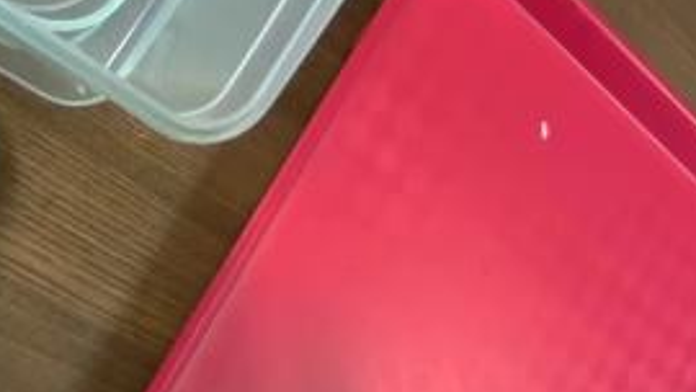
Report the point-to-point distance between the spot at column 55, row 377 and the spot at column 604, row 310. Answer in cm.
25.7 cm

What's the z-distance of the spot at column 357, row 161 from the camera? Answer in cm.
33.4 cm

what is distance of the spot at column 55, row 377 to the camera
Answer in cm.
28.1 cm

